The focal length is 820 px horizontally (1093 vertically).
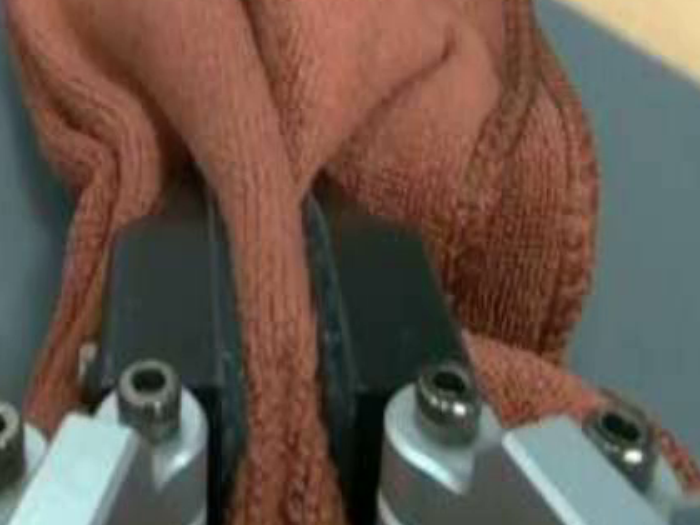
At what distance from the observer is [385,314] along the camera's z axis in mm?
103

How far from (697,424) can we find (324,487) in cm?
11.9

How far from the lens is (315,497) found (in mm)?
97

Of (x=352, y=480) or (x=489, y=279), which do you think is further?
(x=489, y=279)

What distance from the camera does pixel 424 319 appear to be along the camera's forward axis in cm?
10.4

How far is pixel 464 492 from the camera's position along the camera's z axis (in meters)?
0.087

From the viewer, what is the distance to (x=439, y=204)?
0.140m

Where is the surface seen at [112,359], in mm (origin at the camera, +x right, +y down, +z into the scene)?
(-28, 9, 93)

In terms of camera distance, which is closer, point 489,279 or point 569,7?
point 489,279

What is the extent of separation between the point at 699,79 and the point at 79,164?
0.205 m

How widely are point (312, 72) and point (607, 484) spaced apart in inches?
2.59

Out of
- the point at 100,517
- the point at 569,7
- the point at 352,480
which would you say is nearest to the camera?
the point at 100,517

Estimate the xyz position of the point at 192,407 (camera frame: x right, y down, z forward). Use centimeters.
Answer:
(-1.8, 1.2, 8.9)

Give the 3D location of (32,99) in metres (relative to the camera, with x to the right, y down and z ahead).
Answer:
(-0.059, -0.023, 0.144)

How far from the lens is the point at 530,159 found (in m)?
0.146

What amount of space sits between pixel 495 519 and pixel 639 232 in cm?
14.8

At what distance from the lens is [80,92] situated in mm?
134

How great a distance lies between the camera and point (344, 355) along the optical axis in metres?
0.098

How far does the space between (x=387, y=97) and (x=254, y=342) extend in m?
0.049

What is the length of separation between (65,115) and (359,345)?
70 millimetres

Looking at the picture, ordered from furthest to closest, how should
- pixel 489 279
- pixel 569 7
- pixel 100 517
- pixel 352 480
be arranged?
pixel 569 7, pixel 489 279, pixel 352 480, pixel 100 517

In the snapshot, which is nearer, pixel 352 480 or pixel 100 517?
pixel 100 517

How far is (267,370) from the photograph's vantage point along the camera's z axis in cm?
10.2
